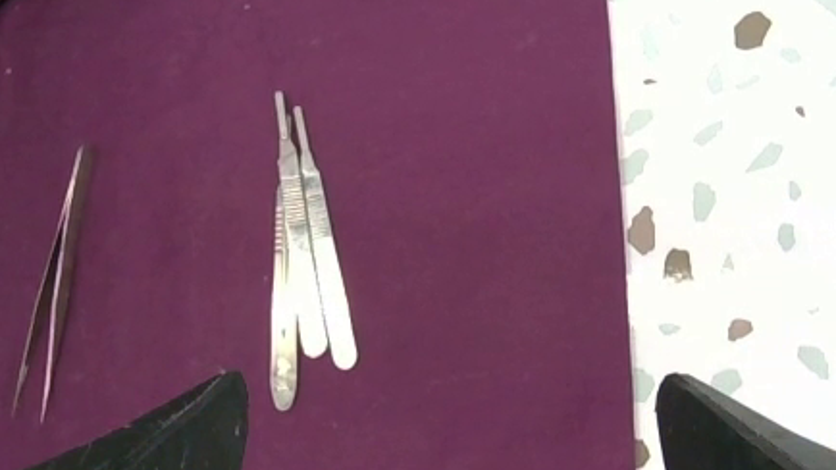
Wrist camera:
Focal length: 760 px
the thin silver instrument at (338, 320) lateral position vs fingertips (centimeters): 5.2 left
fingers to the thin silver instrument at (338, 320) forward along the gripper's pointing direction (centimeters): 12.6
